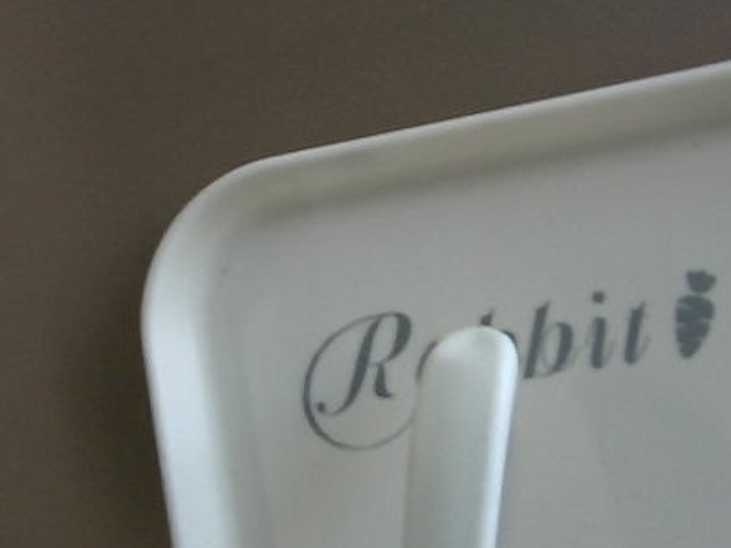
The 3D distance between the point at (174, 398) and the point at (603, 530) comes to 0.092 m.
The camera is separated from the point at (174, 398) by 0.183 m.
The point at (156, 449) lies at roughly 0.196 m from the camera.
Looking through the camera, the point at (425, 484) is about 0.173 m away.
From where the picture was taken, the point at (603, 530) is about 0.172 m away.
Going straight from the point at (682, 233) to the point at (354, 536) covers 0.092 m.
